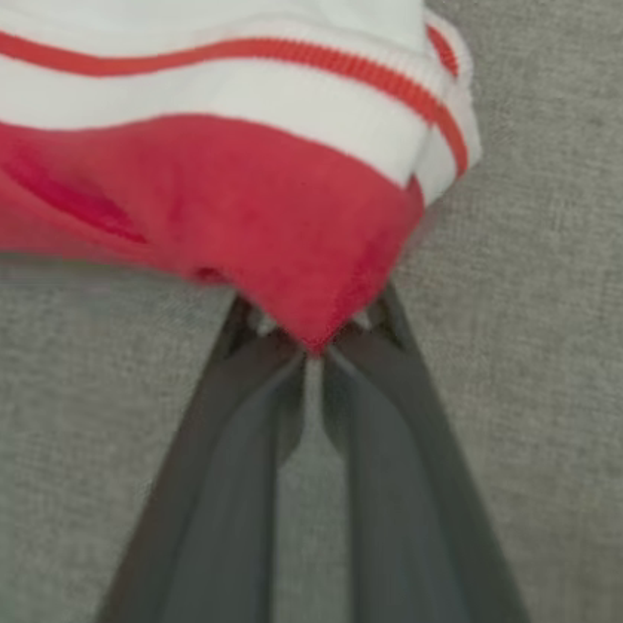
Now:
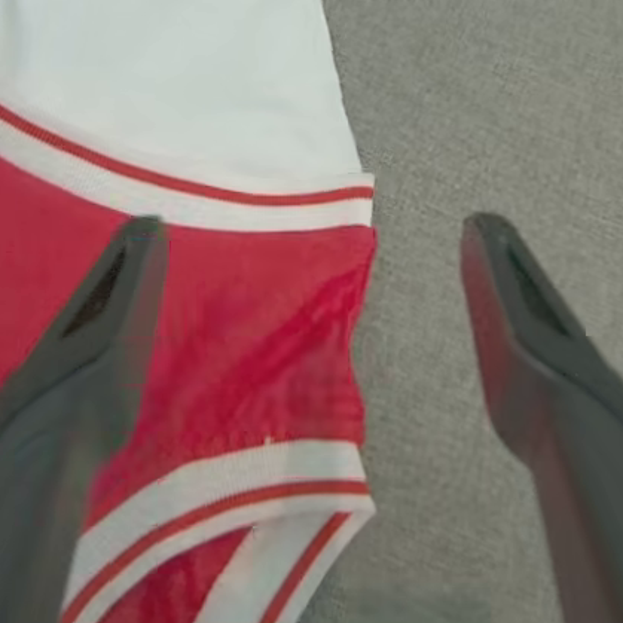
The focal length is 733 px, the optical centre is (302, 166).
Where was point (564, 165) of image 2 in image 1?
out of view
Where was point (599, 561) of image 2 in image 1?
on the gripper
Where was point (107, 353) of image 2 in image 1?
on the gripper
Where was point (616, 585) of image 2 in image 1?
on the gripper
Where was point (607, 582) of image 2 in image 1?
on the gripper
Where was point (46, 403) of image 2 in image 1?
on the gripper
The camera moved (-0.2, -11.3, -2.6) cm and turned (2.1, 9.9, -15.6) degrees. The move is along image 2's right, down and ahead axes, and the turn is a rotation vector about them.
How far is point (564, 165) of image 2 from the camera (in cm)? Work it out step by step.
In image 1: out of view, so can't triangulate
Estimated depth ≈ 25.3 cm
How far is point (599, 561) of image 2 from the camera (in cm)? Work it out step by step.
In image 1: it moves with the camera, so can't triangulate
Estimated depth ≈ 6.4 cm
